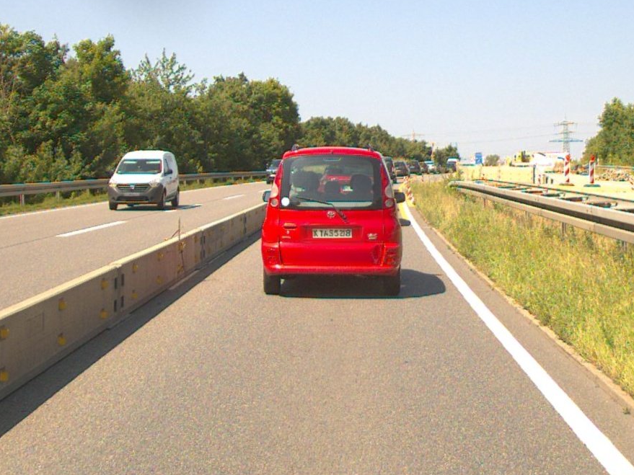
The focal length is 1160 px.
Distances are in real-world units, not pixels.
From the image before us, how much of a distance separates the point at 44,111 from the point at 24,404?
154 feet

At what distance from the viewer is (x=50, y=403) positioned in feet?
24.5

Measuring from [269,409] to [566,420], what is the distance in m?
1.81

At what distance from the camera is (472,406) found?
7.38 metres

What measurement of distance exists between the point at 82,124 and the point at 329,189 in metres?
42.7

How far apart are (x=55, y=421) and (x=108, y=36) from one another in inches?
2393

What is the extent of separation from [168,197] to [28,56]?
19.9 metres

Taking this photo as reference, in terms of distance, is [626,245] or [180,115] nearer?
[626,245]

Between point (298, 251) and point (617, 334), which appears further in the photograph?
point (298, 251)

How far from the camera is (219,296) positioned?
520 inches

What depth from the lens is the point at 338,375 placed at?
8388 millimetres

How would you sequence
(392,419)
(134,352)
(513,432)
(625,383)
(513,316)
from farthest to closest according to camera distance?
(513,316)
(134,352)
(625,383)
(392,419)
(513,432)

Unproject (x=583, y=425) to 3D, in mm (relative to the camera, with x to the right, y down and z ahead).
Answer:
(1554, 1046, 6828)

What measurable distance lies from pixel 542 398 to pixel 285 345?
2.85m

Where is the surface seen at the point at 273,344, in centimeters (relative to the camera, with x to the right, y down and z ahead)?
(-36, 85, 985)

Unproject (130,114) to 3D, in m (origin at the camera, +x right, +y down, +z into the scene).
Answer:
(-10.95, -6.89, 68.71)

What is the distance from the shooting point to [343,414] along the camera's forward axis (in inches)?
286

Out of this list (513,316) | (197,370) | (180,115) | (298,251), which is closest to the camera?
(197,370)

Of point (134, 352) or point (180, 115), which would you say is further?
point (180, 115)

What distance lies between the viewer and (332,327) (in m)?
10.9

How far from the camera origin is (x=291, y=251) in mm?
13065

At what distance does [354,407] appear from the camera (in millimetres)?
7370

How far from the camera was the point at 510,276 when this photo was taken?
13493 mm
